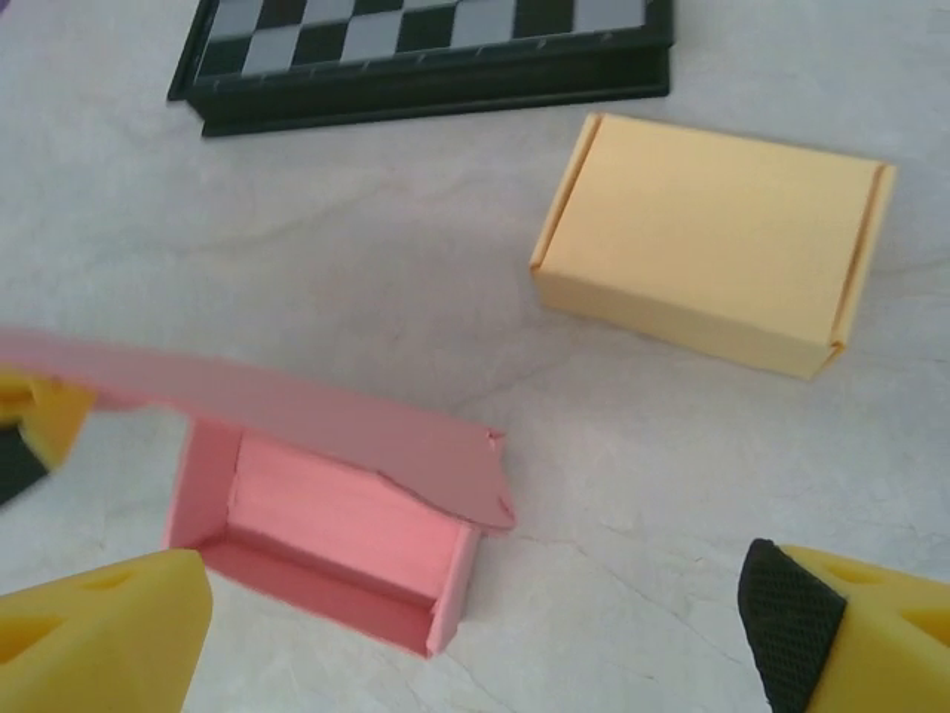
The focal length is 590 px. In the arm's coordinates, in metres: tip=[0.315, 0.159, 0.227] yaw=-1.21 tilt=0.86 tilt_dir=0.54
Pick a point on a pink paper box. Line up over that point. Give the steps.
Pink paper box: pixel (345, 504)
Going straight down, the gripper lands at: (570, 588)
Error right in the picture ≈ -0.117 m
Error up in the picture ≈ 0.044 m
Picture right, in the arm's axes = (cos(yaw), sin(yaw)) = (cos(-1.21), sin(-1.21)) = (0.353, -0.936)
Picture up, in the arm's axes = (-sin(yaw), cos(yaw)) = (0.936, 0.353)
Move = error right × picture right + error up × picture up = -0.117 × (0.353, -0.936) + 0.044 × (0.936, 0.353) = (0.000, 0.125) m
Goal = tip + move = (0.315, 0.159) + (0.000, 0.125) = (0.315, 0.284) m
Length of the move = √(0.000² + 0.125²) = 0.125 m
Lined up to begin with (within 0.02 m)? 0.125 ≥ 0.02, so no
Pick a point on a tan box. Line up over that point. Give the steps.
Tan box: pixel (723, 245)
Going straight down, the gripper lands at: (570, 588)
Error right in the picture ≈ 0.090 m
Error up in the picture ≈ 0.155 m
Picture right, in the arm's axes = (cos(yaw), sin(yaw)) = (cos(-1.21), sin(-1.21)) = (0.353, -0.936)
Picture up, in the arm's axes = (-sin(yaw), cos(yaw)) = (0.936, 0.353)
Move = error right × picture right + error up × picture up = 0.090 × (0.353, -0.936) + 0.155 × (0.936, 0.353) = (0.177, -0.030) m
Goal = tip + move = (0.315, 0.159) + (0.177, -0.030) = (0.492, 0.129) m
Length of the move = √(0.177² + (-0.030)²) = 0.180 m
Lined up to begin with (within 0.02 m)? 0.180 ≥ 0.02, so no
